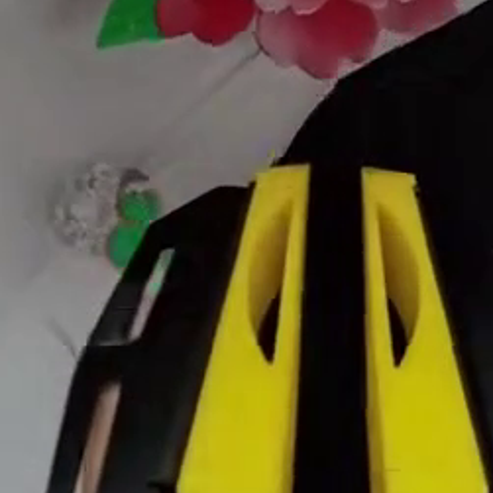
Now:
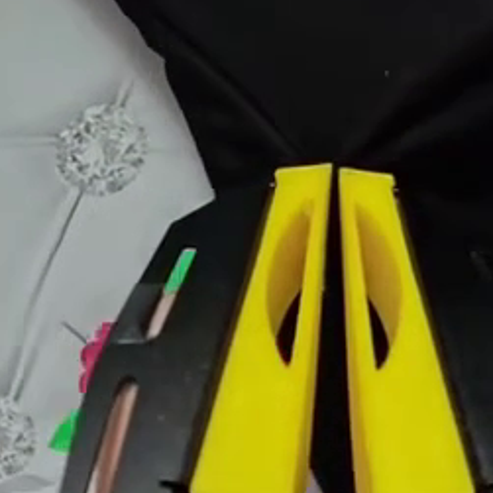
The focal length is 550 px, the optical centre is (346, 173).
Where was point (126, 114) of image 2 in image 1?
out of view
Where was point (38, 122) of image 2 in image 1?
out of view
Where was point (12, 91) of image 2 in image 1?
out of view
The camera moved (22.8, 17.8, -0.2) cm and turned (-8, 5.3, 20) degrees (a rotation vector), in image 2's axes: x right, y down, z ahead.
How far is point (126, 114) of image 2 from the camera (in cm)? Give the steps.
In image 1: out of view, so can't triangulate
Depth by eye ≈ 22.7 cm
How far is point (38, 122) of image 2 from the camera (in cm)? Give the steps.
In image 1: out of view, so can't triangulate
Depth by eye ≈ 21.9 cm
